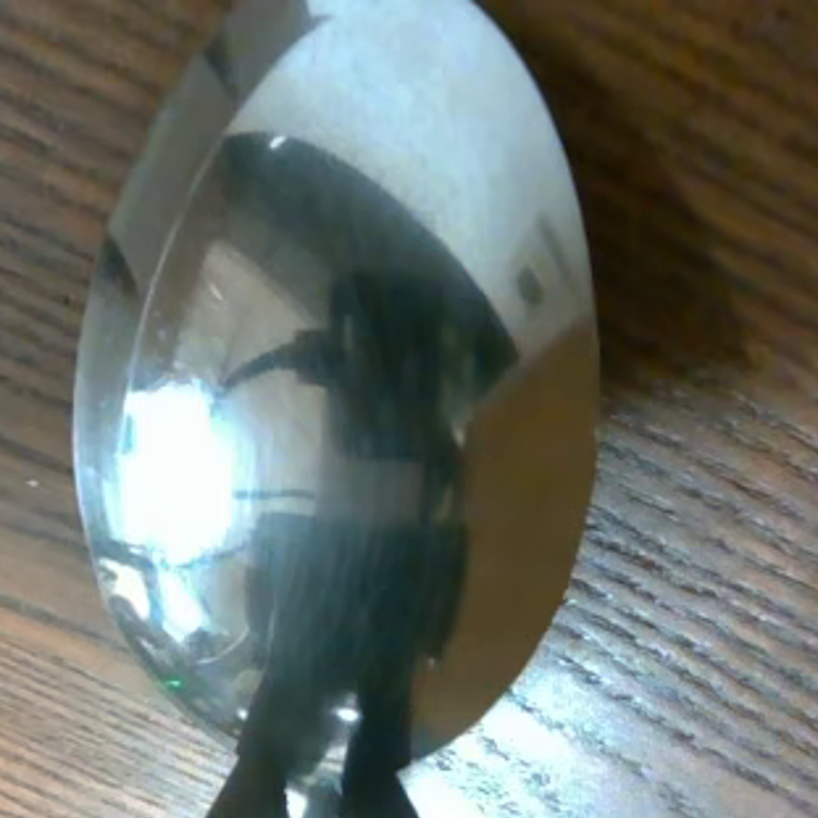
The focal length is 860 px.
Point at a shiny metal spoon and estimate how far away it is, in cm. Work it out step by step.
Location: (335, 372)
Endpoints: (77, 473), (593, 473)
Size in pixels = 593 - 77 = 516 px
Actual size ~ 4.7 cm
Depth = focal length * actual size / size in pixels = 860 * 4.7 / 516 = 7.8 cm
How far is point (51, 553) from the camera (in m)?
0.088
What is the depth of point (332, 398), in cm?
7.3
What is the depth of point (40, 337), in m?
0.078
